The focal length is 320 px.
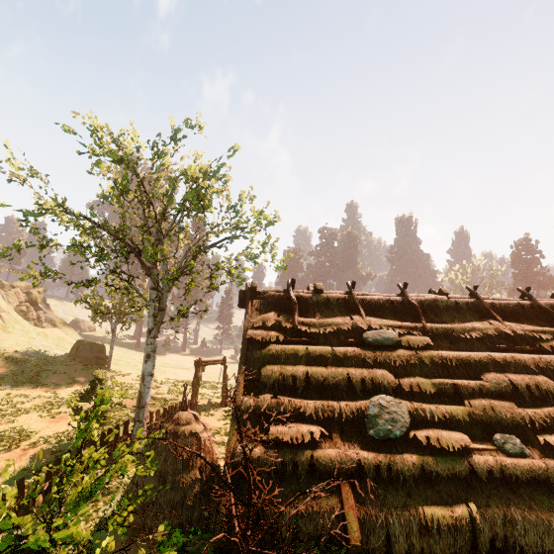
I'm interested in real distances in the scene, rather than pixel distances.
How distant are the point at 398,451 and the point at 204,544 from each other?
7423mm

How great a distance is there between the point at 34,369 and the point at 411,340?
3345cm

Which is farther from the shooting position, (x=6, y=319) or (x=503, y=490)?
(x=6, y=319)

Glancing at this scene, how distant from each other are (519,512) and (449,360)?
3189 millimetres

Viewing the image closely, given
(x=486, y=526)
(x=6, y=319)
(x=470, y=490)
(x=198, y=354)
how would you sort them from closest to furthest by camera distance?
(x=486, y=526) → (x=470, y=490) → (x=6, y=319) → (x=198, y=354)

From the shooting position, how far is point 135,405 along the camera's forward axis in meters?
23.2

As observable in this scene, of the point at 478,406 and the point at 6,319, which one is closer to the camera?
the point at 478,406

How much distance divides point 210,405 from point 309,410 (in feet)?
68.1

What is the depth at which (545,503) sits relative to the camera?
5.74 meters

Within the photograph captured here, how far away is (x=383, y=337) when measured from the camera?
8.57 meters

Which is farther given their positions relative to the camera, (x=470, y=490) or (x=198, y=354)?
(x=198, y=354)

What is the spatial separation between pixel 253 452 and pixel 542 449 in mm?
5694

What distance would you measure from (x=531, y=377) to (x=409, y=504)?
465cm

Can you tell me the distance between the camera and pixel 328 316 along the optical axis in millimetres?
9578

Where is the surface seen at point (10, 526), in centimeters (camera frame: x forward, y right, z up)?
(348, -291, -272)

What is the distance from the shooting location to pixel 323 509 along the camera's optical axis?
545 centimetres

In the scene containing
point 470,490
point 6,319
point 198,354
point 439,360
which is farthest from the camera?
point 198,354

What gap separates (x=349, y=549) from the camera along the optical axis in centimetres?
504

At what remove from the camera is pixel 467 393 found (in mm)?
7458

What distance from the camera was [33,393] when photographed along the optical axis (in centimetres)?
2442

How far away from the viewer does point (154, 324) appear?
15.7 m

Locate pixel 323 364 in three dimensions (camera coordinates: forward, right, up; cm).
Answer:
(802, 116, -218)

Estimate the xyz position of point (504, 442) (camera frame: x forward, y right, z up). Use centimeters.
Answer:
(651, 448, -327)
